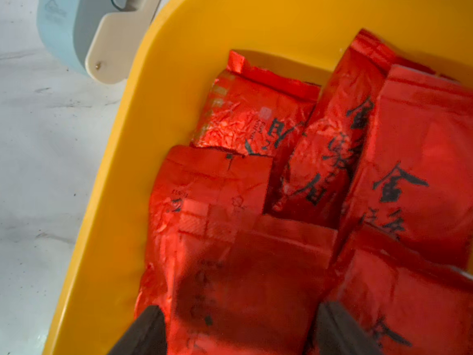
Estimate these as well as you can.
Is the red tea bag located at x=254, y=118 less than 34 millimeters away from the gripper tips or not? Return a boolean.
false
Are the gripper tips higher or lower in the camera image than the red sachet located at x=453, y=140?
lower
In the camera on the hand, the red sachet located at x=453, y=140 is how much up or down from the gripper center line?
52 millimeters up
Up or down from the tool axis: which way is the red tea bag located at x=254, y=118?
up
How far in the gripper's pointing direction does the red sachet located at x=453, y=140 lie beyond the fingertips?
24 millimeters
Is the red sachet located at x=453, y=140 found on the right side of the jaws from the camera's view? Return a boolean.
true
